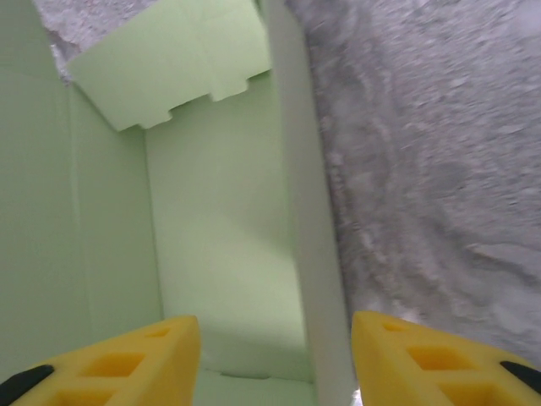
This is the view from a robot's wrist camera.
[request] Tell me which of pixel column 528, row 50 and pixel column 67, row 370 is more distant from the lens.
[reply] pixel column 528, row 50
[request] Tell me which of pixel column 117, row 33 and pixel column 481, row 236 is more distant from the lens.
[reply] pixel column 117, row 33
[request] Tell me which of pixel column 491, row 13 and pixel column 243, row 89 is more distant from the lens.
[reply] pixel column 243, row 89
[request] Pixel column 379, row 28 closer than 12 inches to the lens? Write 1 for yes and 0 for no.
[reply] 1
